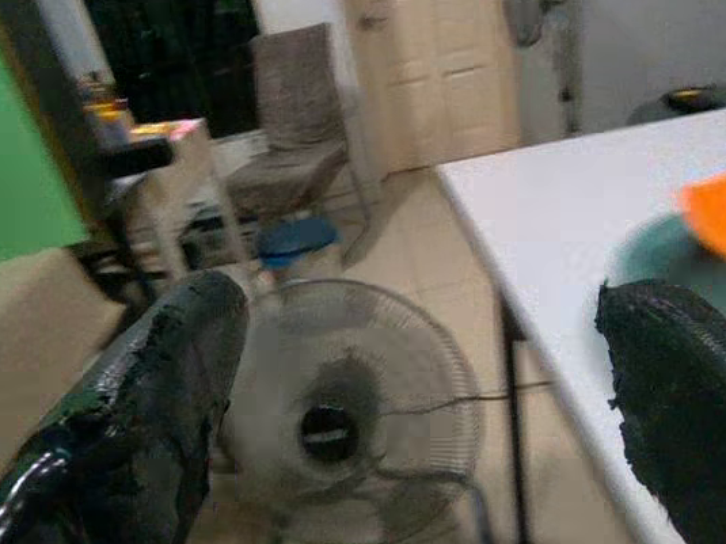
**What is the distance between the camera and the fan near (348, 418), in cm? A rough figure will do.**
79 cm

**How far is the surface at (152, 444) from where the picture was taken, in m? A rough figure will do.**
0.07 m

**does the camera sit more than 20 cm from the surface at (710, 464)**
no

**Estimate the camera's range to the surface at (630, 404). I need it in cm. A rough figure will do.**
9 cm

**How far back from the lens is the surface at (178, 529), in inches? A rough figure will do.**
3 in

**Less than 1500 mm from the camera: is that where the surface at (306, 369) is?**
yes

